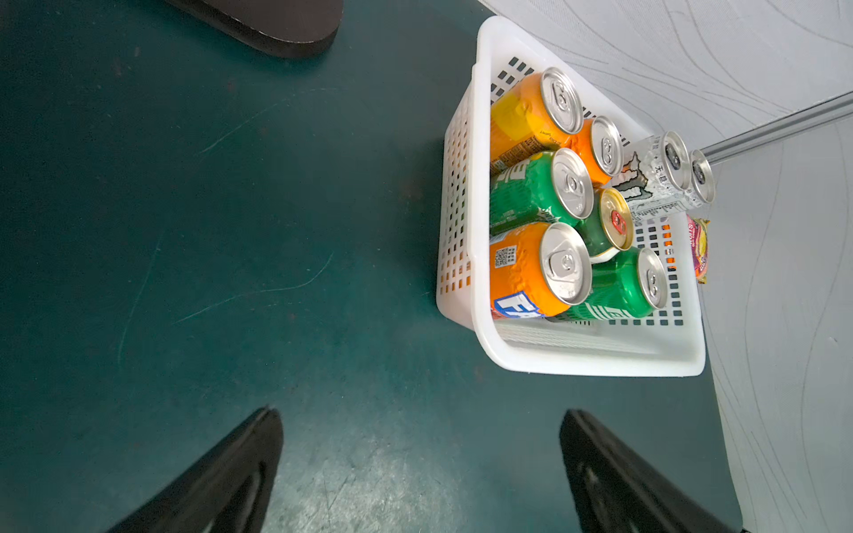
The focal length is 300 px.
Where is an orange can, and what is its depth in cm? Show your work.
Location: (537, 256)
Opposite edges: (539, 222), (542, 316)
Size in pixels = sqrt((542 - 539)**2 + (316 - 222)**2) = 94 px
Real size ~ 6.1 cm
Distance from the camera = focal length * real size / size in pixels = 300 * 6.1 / 94 = 19.5 cm
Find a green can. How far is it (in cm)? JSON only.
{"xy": [540, 191], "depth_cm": 21.9}
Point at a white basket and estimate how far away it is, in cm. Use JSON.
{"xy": [655, 345], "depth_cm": 35.7}
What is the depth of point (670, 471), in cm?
45.4
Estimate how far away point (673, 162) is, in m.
0.271
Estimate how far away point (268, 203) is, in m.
0.223
